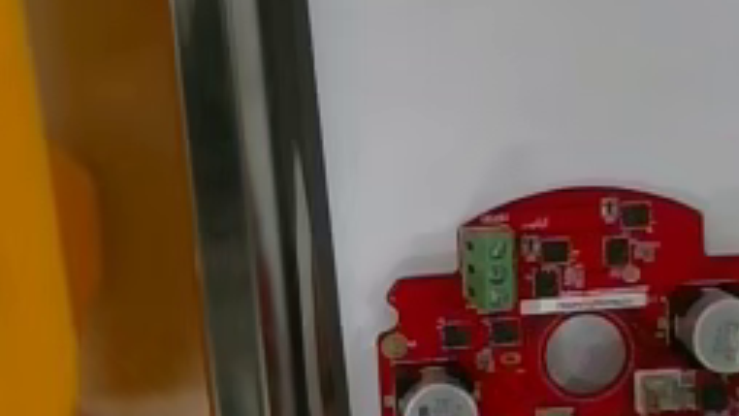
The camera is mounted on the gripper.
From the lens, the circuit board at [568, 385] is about 25.4 centimetres away.
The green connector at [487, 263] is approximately 1.2 centimetres in width.
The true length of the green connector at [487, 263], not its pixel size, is 1.9 centimetres.
